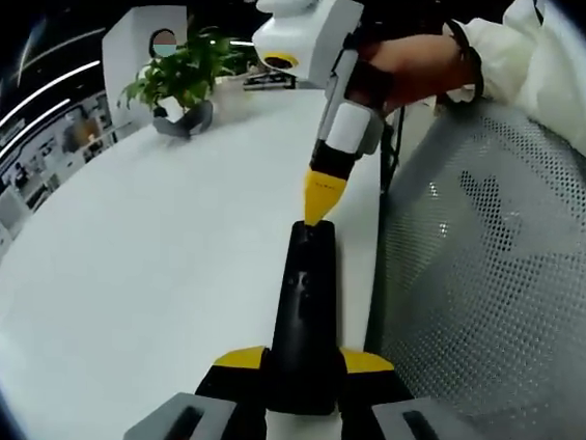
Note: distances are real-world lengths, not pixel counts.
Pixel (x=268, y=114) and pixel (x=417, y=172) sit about 54cm from each other.
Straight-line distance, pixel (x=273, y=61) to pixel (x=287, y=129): 34cm.
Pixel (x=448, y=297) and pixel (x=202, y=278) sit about 19cm from each other.
